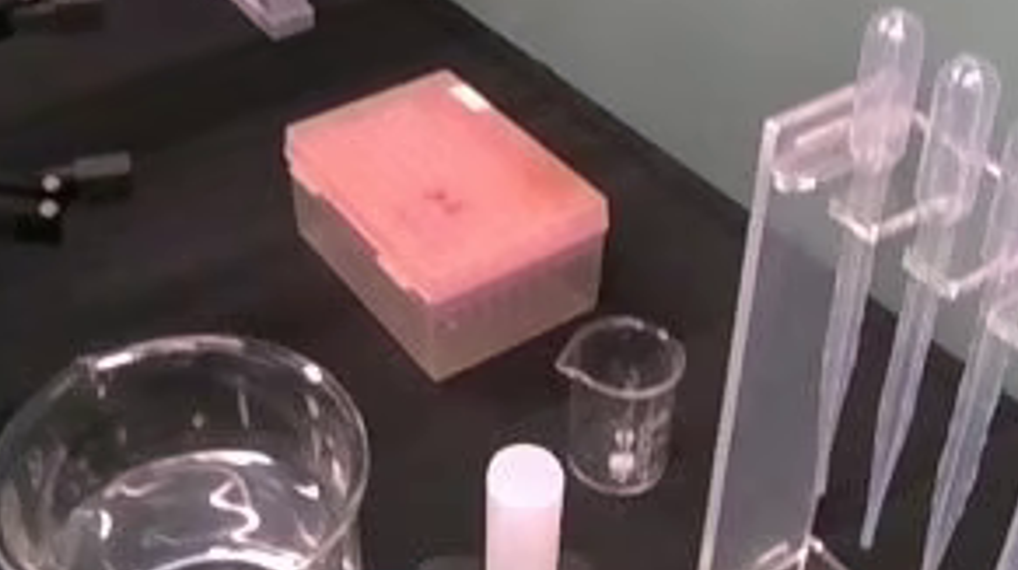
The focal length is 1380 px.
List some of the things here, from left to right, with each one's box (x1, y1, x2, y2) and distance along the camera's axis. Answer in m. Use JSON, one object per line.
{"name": "pink plastic box", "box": [287, 73, 609, 378], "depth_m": 0.517}
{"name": "small glass beaker", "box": [556, 318, 686, 497], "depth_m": 0.484}
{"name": "clear plastic pipette", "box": [815, 7, 924, 493], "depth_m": 0.323}
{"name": "clear plastic pipette", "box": [861, 56, 1001, 546], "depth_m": 0.293}

